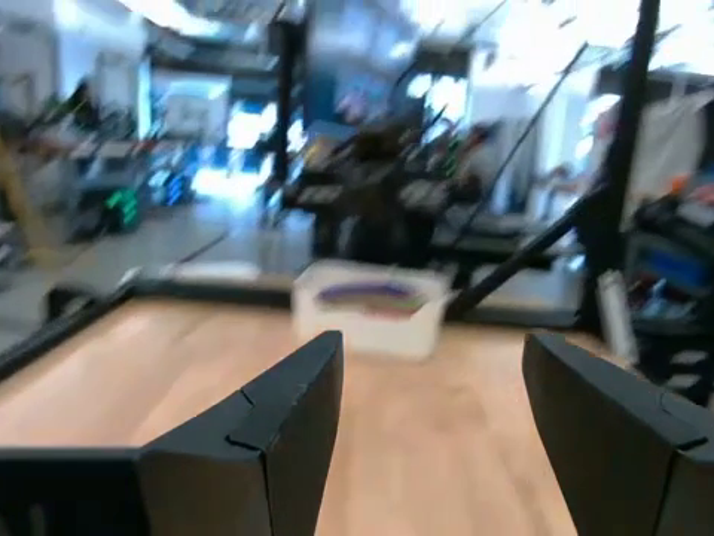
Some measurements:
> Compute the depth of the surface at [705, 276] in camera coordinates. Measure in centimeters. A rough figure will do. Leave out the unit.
77
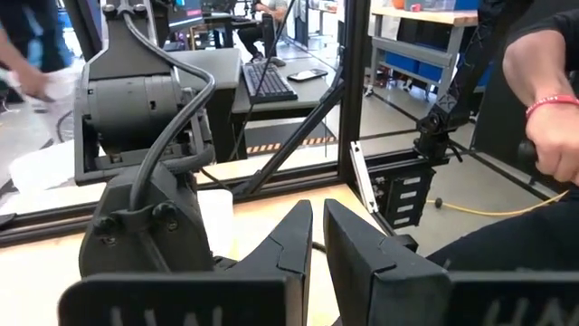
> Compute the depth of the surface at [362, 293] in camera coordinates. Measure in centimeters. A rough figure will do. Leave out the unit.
7
